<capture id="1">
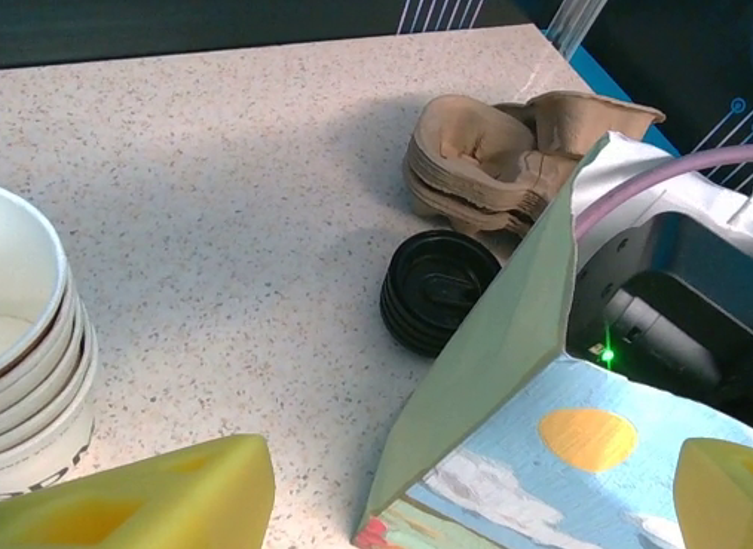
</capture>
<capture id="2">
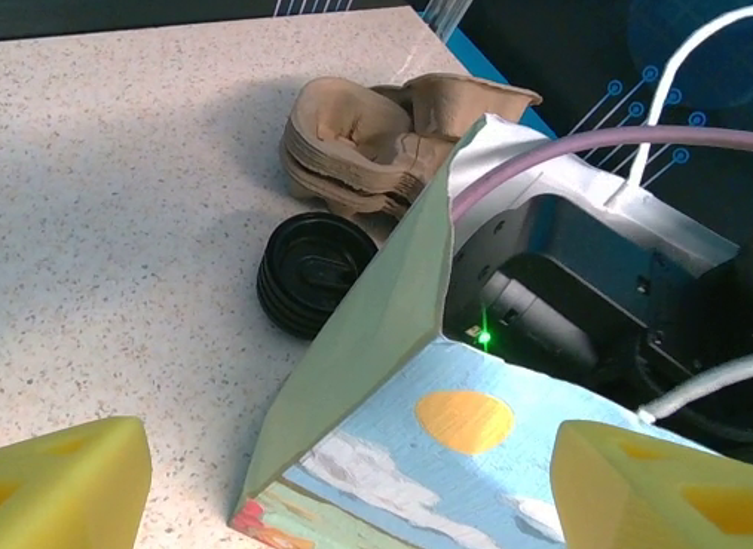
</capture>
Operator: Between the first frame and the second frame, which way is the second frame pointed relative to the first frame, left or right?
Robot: Right
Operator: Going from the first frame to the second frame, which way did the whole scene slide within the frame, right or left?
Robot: Left
